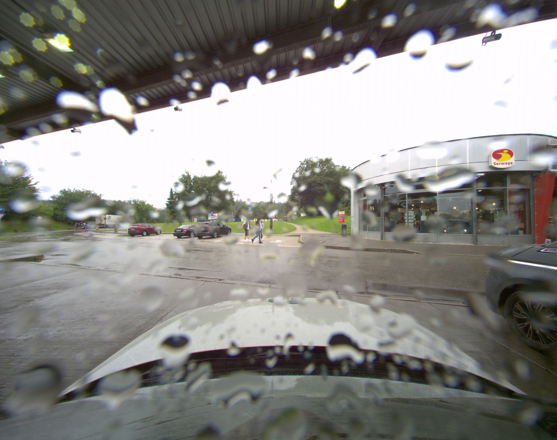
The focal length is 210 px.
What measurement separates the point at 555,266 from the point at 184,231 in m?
23.1

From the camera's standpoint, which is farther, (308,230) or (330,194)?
(330,194)

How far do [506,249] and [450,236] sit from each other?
1058 cm

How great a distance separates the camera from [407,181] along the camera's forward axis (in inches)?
490

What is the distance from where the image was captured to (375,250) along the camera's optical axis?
977 centimetres

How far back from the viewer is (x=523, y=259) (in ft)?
8.20

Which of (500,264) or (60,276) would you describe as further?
(60,276)

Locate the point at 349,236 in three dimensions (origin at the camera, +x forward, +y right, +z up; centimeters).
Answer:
(1584, 539, -126)

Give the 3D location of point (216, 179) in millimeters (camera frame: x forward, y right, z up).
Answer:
(55234, -16186, 10522)

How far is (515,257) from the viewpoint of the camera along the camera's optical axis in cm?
258

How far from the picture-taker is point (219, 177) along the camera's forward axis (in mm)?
52409

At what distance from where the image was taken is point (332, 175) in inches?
1705

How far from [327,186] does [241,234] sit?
2428 centimetres

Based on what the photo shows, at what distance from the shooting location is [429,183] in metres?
13.2

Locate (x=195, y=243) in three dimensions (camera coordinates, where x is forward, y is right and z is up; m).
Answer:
(15.15, -5.90, -1.70)

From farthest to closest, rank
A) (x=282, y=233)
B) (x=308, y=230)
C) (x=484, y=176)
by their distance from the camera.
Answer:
(x=308, y=230)
(x=282, y=233)
(x=484, y=176)

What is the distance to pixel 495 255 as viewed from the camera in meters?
2.84

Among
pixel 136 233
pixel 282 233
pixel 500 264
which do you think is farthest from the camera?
pixel 136 233

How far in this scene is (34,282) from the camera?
555cm

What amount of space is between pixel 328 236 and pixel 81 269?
542 inches

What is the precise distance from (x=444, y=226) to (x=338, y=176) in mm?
31652

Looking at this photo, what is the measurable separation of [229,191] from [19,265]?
49.0 metres

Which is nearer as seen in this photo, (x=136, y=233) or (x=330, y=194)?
(x=136, y=233)
